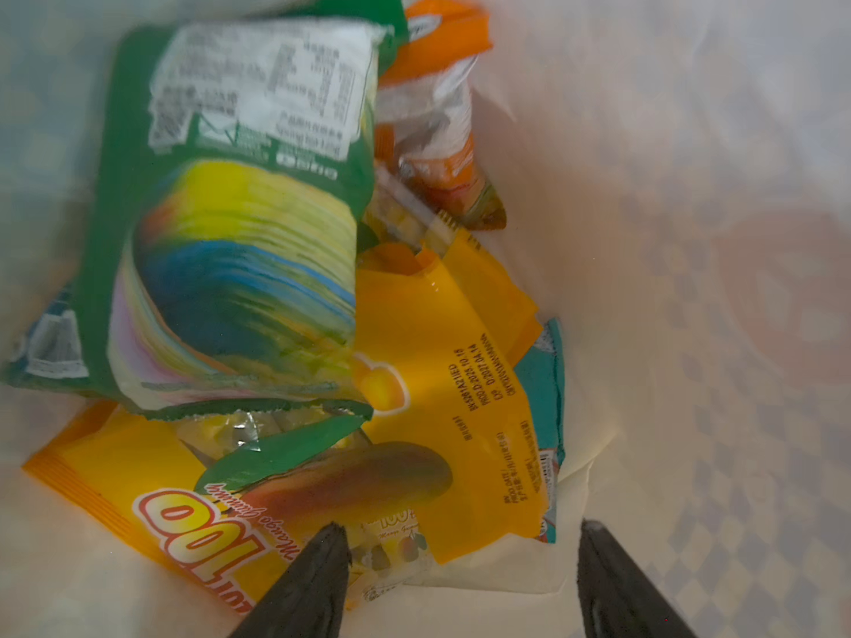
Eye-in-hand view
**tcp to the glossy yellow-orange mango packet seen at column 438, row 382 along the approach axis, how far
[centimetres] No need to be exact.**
~7 cm

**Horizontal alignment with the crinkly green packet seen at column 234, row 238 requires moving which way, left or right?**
left

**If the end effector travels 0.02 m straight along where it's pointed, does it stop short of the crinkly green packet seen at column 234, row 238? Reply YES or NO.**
YES

